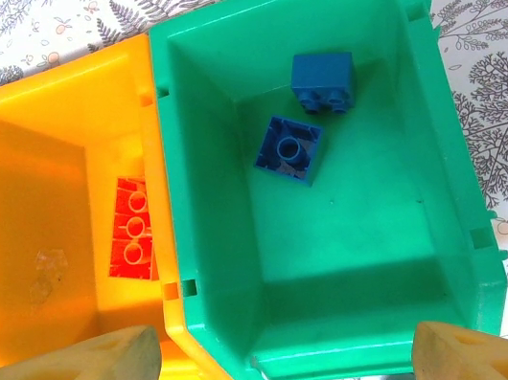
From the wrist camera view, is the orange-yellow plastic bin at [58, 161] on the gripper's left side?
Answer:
yes
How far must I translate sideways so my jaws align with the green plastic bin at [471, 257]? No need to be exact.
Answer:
right: 6 cm
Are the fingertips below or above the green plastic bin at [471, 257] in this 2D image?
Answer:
below
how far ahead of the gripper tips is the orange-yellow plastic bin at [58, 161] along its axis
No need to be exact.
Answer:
16 cm
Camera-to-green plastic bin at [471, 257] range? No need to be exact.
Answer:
13 cm
